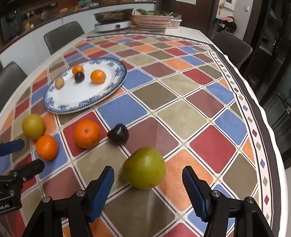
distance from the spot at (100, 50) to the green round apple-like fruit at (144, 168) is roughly 0.463 meters
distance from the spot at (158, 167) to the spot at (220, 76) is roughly 0.350 meters
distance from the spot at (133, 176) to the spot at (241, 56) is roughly 0.673 meters
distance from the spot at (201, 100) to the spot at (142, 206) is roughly 0.223 meters
